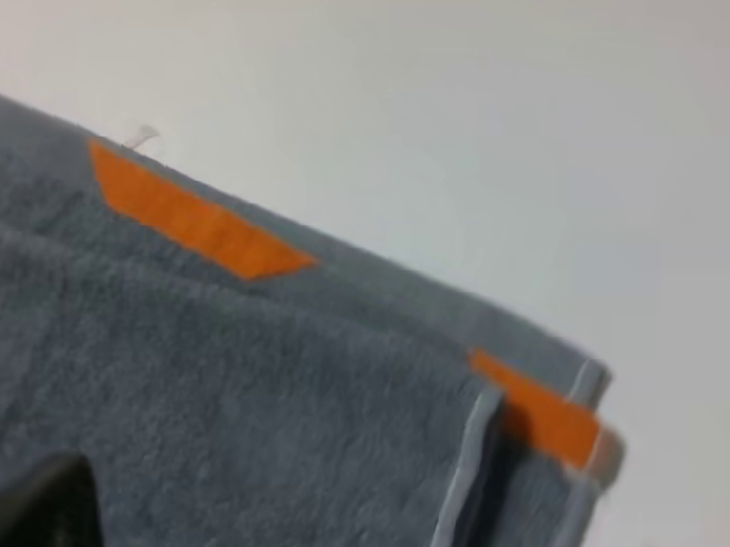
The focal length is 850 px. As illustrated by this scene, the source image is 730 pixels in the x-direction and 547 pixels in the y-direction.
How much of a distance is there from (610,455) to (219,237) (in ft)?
0.47

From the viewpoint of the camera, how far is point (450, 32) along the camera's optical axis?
0.31 meters

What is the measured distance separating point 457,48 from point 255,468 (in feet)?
0.54

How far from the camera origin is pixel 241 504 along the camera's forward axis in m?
0.25

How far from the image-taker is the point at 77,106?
311 mm

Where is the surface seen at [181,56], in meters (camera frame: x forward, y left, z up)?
(0.316, 0.067, 0.079)

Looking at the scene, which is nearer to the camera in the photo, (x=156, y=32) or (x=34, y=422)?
(x=34, y=422)

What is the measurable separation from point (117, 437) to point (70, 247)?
6.7cm

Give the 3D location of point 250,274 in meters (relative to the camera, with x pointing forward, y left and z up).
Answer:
(0.277, 0.037, 0.000)

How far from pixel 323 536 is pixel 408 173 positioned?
0.405 ft

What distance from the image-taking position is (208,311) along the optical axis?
0.27 metres

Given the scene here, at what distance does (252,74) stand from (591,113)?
0.12m

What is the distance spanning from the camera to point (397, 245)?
11.14 inches

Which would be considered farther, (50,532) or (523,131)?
(523,131)

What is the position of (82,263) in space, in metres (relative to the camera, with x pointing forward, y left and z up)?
(0.280, 0.091, 0.003)

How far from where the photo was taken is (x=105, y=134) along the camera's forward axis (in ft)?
1.01

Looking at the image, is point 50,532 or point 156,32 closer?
point 50,532

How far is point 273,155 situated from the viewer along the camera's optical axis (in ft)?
0.98

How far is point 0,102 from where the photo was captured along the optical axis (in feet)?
1.01

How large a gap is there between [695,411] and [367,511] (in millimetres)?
103

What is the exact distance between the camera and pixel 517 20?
309 millimetres

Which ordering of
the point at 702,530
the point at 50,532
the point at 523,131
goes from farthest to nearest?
the point at 523,131, the point at 702,530, the point at 50,532

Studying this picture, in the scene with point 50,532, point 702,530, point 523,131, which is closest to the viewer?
point 50,532
